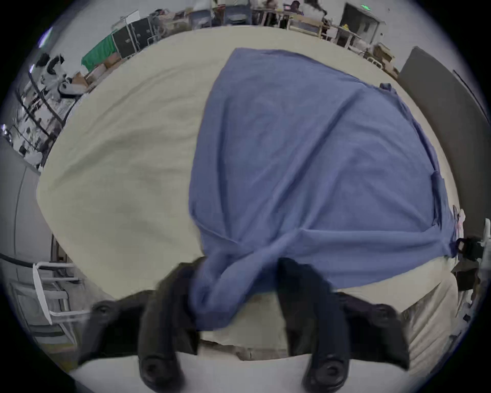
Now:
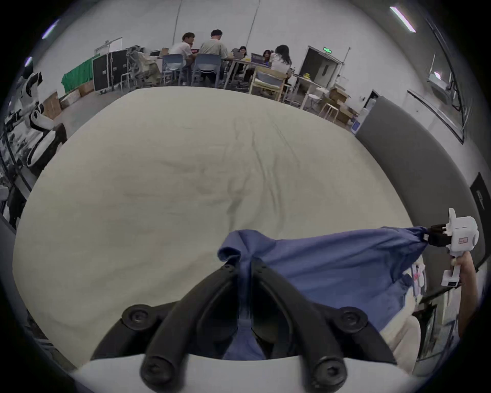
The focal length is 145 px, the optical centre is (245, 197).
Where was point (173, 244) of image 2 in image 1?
[202, 75]
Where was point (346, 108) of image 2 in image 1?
[391, 68]
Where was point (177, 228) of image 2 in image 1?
[208, 69]
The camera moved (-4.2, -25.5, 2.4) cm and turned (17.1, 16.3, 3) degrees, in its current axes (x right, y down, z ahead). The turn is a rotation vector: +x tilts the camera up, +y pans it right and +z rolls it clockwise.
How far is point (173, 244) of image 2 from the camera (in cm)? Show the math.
In image 1: (202, 75)
Lens distortion: too large to triangulate
Depth ~ 22.4 cm
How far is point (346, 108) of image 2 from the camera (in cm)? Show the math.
In image 1: (391, 68)
Lens distortion: too large to triangulate
Depth ~ 368.1 cm
